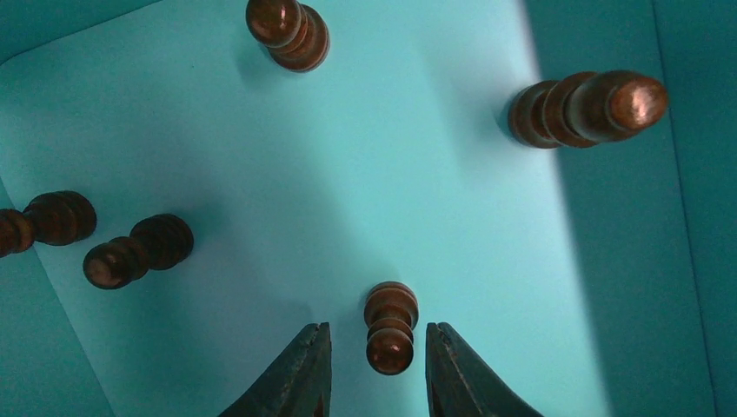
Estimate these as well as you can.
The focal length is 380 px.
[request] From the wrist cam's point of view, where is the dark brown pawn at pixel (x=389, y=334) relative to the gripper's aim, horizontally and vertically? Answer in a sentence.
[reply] That's 0.1 in to the right and 0.3 in up.
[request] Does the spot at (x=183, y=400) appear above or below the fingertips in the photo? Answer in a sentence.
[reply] The spot at (x=183, y=400) appears below the fingertips in the photo.
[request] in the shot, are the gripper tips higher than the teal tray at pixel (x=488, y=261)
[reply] No.
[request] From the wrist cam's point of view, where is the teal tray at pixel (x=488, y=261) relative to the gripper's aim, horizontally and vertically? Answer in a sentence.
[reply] That's 1.2 in to the right and 0.5 in up.
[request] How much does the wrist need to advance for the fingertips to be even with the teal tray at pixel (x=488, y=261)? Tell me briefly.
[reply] Still 0.7 in.
